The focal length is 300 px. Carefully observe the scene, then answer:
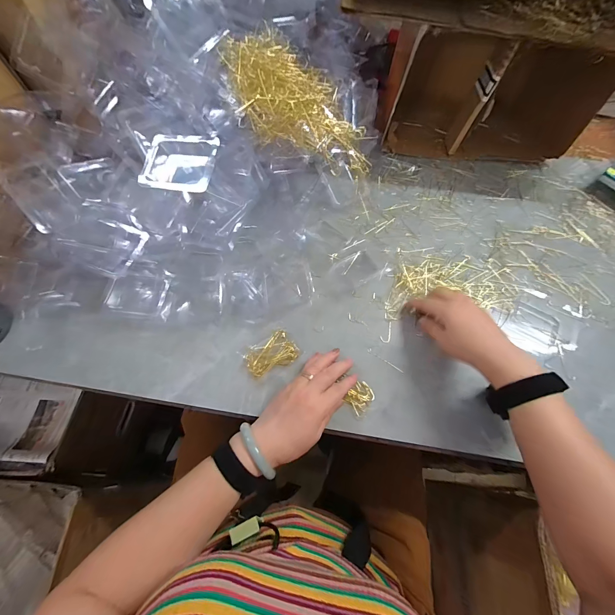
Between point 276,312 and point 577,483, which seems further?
point 276,312

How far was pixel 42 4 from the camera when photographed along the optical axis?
383 mm

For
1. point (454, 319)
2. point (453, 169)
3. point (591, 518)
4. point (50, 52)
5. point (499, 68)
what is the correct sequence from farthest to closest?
point (453, 169)
point (499, 68)
point (50, 52)
point (454, 319)
point (591, 518)

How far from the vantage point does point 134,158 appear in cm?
39.0

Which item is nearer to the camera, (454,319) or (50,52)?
(454,319)

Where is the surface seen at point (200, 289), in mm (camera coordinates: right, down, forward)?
(-166, -28, 458)

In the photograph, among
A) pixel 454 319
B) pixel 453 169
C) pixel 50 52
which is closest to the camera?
pixel 454 319

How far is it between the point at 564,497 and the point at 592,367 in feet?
0.844

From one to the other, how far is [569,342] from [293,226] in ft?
1.492

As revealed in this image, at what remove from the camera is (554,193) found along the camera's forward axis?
58.6 cm

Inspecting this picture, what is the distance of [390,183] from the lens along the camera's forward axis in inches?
22.46

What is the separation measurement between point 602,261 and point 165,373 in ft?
2.408

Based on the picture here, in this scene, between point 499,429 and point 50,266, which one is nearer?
point 499,429

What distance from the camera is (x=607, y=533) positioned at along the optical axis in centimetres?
23.2

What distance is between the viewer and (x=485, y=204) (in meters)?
0.561

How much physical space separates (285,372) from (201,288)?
18.8 centimetres

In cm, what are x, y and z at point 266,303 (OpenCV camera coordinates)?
(-6.3, -0.6, 45.3)

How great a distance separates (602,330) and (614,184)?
0.330 meters

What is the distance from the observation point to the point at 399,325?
1.429 ft

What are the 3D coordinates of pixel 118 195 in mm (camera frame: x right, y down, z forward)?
(-264, -156, 414)

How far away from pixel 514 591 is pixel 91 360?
701 mm

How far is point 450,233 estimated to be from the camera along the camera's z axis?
20.78 inches

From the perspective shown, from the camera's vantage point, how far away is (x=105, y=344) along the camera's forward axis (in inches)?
16.46
